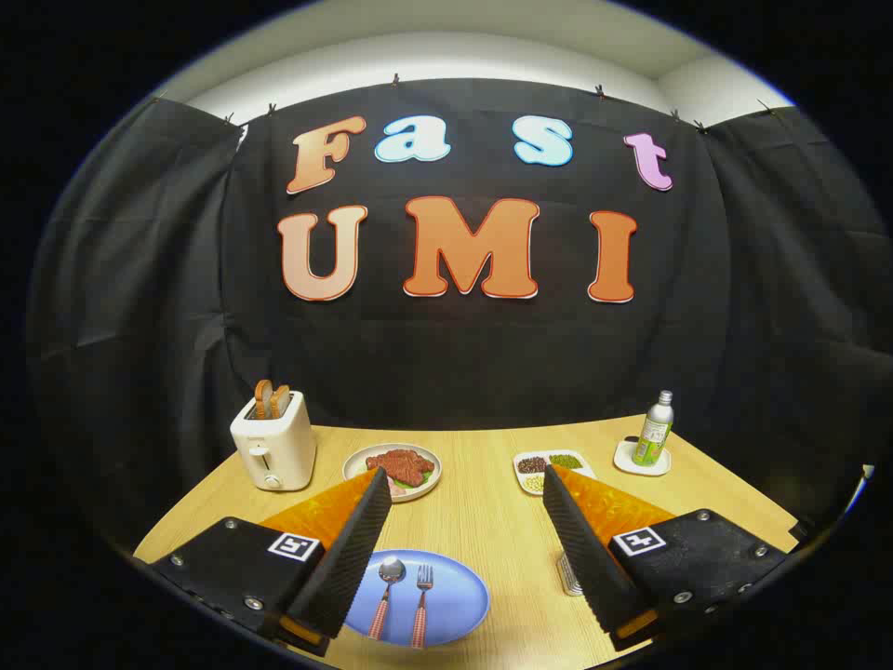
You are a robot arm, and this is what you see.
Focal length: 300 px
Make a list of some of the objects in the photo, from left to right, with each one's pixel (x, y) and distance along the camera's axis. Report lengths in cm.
- bread slice: [263, 390], 47.9 cm
- white toaster: [276, 454], 41.2 cm
- bread slice: [281, 397], 48.8 cm
- orange letter: [294, 230], 72.6 cm
- orange letter: [331, 141], 66.4 cm
- round plate: [354, 465], 54.1 cm
- cooked steak: [406, 466], 53.1 cm
- orange letter: [503, 234], 73.3 cm
- orange letter: [611, 284], 76.2 cm
- round plate: [622, 459], 54.2 cm
- green bottle: [659, 420], 48.6 cm

